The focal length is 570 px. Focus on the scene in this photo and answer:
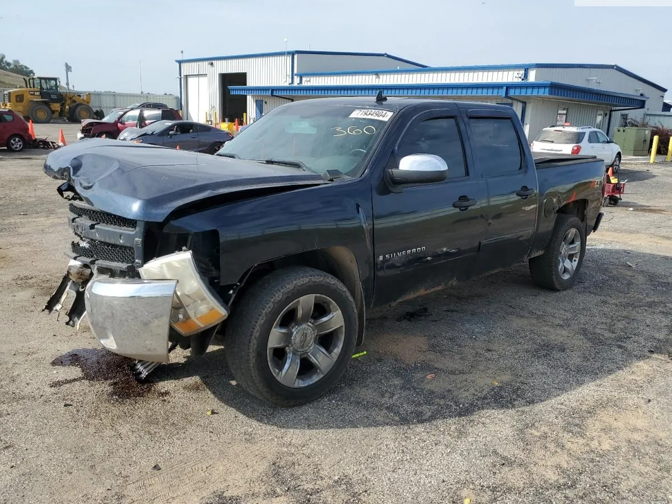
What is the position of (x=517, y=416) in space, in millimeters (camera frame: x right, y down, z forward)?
(1150, 1042, 3598)

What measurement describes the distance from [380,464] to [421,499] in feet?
1.08

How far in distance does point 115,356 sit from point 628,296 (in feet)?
17.2

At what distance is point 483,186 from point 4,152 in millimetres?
21733

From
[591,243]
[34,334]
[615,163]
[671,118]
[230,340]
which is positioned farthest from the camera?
[671,118]

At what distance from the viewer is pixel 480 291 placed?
620cm

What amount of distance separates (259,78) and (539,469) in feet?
124

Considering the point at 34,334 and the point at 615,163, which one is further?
the point at 615,163

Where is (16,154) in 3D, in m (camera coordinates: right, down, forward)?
(-11.68, -3.57, 20.96)

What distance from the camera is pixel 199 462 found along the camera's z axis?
3.06m

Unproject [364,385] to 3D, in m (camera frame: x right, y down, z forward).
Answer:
(0.20, 0.92, 3.93)

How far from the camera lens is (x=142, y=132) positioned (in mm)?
19022

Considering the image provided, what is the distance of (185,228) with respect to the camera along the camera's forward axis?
3027 millimetres

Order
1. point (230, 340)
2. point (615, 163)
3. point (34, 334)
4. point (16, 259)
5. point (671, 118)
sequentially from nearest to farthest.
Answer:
1. point (230, 340)
2. point (34, 334)
3. point (16, 259)
4. point (615, 163)
5. point (671, 118)

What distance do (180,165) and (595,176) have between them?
4908mm

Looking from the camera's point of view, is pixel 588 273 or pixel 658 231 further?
pixel 658 231

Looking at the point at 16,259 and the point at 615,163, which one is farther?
the point at 615,163

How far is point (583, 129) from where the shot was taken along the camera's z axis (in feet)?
63.6

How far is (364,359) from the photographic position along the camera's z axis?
435cm

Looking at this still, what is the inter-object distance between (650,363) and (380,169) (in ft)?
8.76

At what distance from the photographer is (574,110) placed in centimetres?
2613

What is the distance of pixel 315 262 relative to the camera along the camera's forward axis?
384cm

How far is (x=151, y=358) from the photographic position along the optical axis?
319 centimetres
